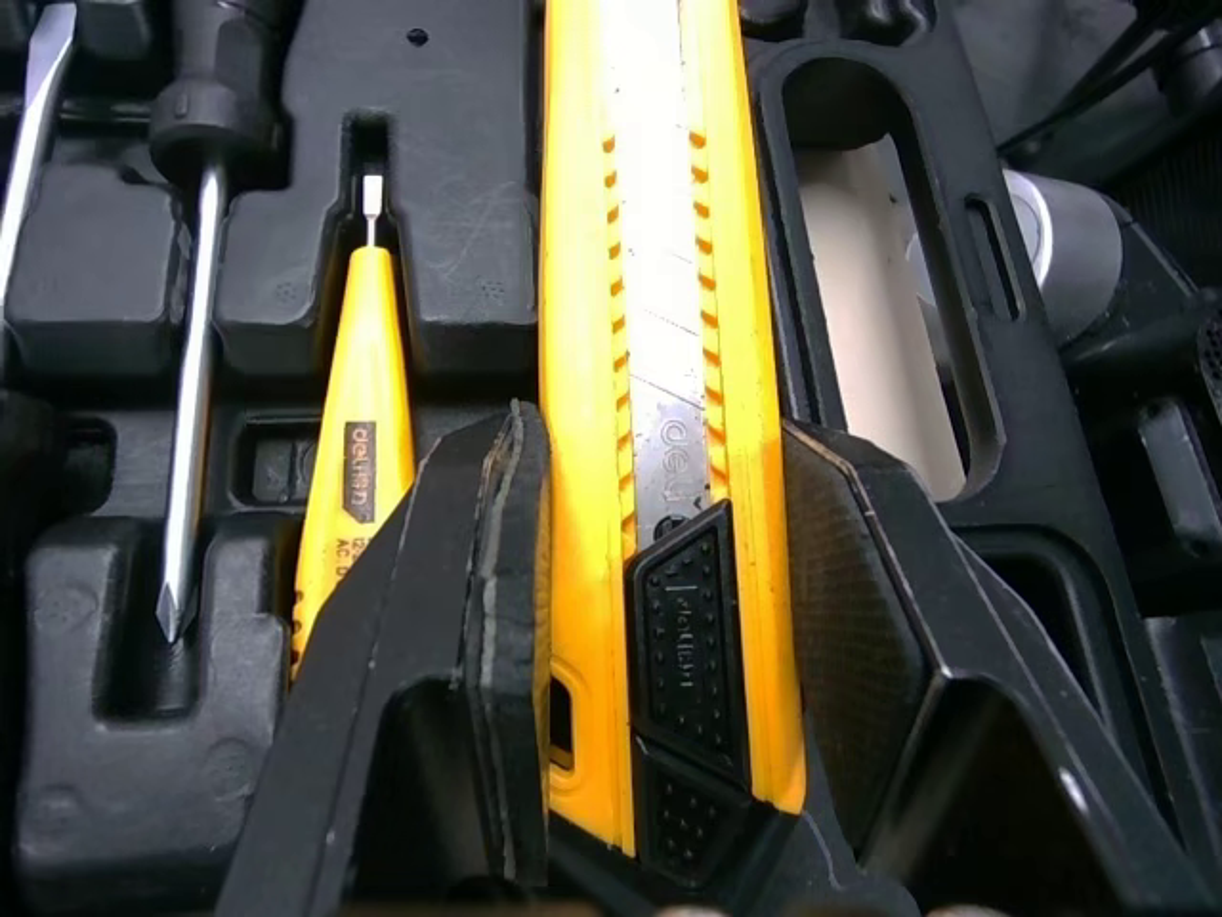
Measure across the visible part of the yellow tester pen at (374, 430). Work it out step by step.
Actual size: about 1.3 cm
Opposite edges: (322, 421), (409, 436)
Size in the image = sqrt((409 - 322)^2 + (436 - 421)^2) = 88 px
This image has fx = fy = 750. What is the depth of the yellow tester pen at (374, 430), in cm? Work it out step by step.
Depth = focal length * actual size / size in the image = 750 * 1.3 / 88 = 11.1 cm
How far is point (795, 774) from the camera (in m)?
0.081
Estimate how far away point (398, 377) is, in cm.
11.0
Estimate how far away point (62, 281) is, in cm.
10.8
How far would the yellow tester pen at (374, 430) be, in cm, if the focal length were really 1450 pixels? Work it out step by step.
Depth = focal length * actual size / size in the image = 1450 * 1.3 / 88 = 21.4 cm
